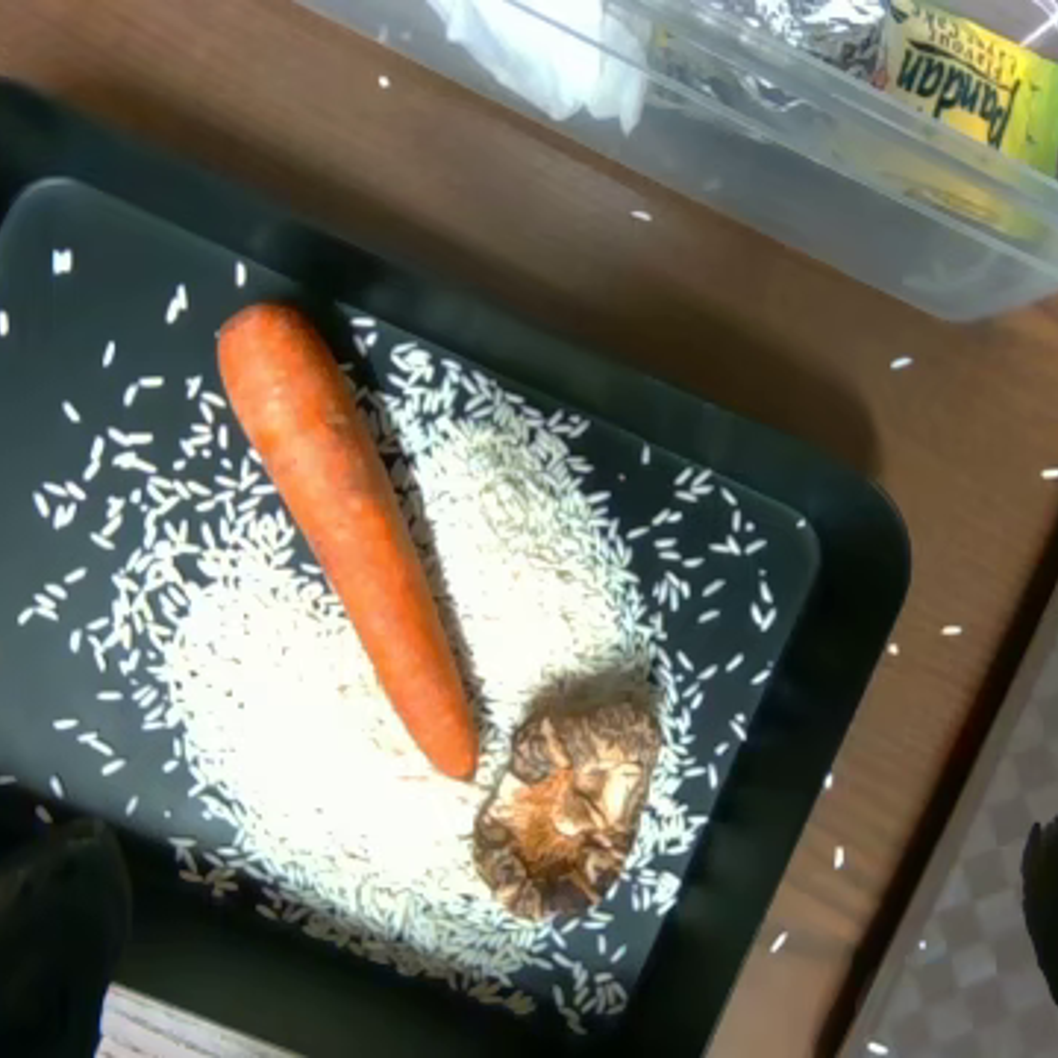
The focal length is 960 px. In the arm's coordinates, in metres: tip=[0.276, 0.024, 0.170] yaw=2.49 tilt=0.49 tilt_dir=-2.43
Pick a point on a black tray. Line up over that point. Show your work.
Black tray: pixel (1, 180)
Where the gripper would land: (504, 661)
Gap right in the picture ≈ -0.136 m
Gap up in the picture ≈ 0.128 m
Picture right, in the arm's axes = (cos(yaw), sin(yaw)) = (cos(2.49), sin(2.49)) = (-0.795, 0.606)
Picture up, in the arm's axes = (-sin(yaw), cos(yaw)) = (-0.606, -0.795)
Move = gap right × picture right + gap up × picture up = -0.136 × (-0.795, 0.606) + 0.128 × (-0.606, -0.795) = (0.031, -0.184) m
Target = tip + move = (0.276, 0.024) + (0.031, -0.184) = (0.307, -0.160) m
Distance to move = √(0.031² + (-0.184)²) = 0.187 m
Lined up already (within 0.02 m)? 0.187 ≥ 0.02, so no
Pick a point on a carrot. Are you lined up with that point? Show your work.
Carrot: pixel (283, 380)
Where the gripper would land: (504, 661)
Gap right in the picture ≈ -0.057 m
Gap up in the picture ≈ 0.073 m
Picture right, in the arm's axes = (cos(yaw), sin(yaw)) = (cos(2.49), sin(2.49)) = (-0.795, 0.606)
Picture up, in the arm's axes = (-sin(yaw), cos(yaw)) = (-0.606, -0.795)
Move = gap right × picture right + gap up × picture up = -0.057 × (-0.795, 0.606) + 0.073 × (-0.606, -0.795) = (0.001, -0.093) m
Target = tip + move = (0.276, 0.024) + (0.001, -0.093) = (0.277, -0.069) m
Distance to move = √(0.001² + (-0.093)²) = 0.093 m
Lined up (within 0.02 m)? 0.093 ≥ 0.02, so no
